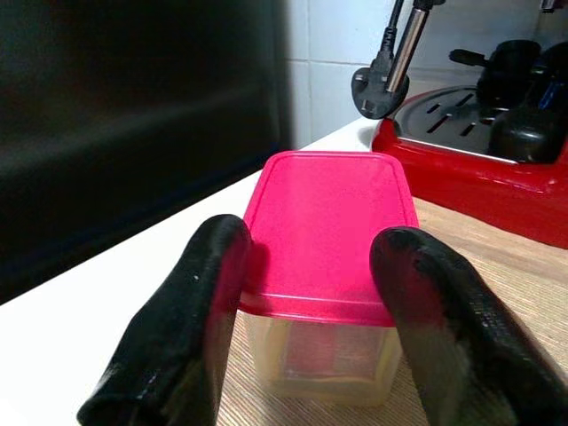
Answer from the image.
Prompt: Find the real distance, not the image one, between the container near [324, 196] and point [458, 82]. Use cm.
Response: 35.6 cm

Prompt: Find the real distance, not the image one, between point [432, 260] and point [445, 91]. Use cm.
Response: 34.9 cm

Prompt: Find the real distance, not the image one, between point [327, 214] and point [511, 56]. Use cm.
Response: 33.1 cm

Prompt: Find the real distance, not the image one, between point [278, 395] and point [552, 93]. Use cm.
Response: 30.4 cm

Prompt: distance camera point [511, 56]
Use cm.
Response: 35.0 cm

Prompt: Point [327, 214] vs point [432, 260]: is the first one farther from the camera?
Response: Yes

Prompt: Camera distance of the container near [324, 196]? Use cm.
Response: 14.9 cm

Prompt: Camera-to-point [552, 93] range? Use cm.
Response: 28.2 cm

